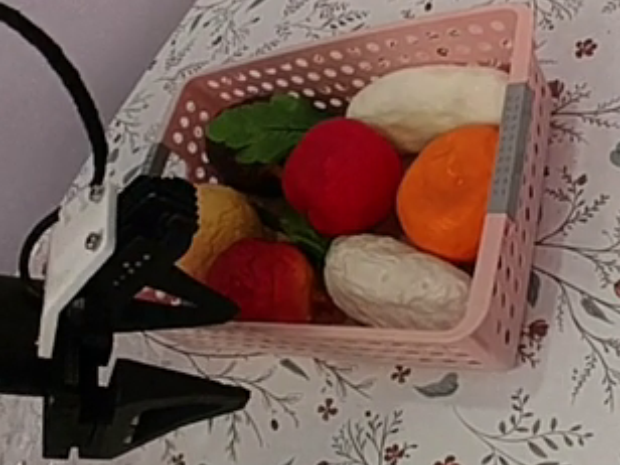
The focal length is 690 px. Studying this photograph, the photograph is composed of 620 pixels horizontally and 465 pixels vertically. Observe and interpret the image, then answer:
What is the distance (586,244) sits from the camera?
0.370 metres

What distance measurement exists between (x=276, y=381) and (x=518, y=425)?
0.567 feet

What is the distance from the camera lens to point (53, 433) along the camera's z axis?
292mm

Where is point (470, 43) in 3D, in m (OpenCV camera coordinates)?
(0.098, -0.120, 0.413)

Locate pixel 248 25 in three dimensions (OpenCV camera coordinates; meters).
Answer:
(-0.065, -0.214, 0.688)

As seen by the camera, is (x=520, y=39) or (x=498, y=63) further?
(x=498, y=63)

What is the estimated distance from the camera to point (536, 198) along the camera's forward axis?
1.246 feet

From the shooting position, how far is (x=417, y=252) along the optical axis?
1.247ft

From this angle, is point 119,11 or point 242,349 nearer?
point 242,349

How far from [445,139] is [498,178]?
0.250 ft

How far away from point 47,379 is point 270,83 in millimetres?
296

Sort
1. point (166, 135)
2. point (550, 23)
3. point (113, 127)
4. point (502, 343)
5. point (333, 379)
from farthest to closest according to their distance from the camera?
point (113, 127) > point (166, 135) > point (550, 23) > point (333, 379) > point (502, 343)

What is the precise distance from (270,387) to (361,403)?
7.4 cm

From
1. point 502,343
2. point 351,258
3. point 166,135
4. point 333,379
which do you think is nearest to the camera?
point 502,343

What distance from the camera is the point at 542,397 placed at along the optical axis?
345 millimetres

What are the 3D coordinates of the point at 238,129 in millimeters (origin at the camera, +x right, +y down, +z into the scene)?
(-50, -71, 474)

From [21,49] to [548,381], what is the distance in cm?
66.4

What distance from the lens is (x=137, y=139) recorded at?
712 mm

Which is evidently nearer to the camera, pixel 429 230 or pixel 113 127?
pixel 429 230

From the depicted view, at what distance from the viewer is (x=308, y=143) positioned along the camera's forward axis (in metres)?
0.435

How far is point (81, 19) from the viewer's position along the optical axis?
2.509 ft

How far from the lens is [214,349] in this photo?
19.36 inches

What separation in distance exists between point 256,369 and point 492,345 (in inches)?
7.80
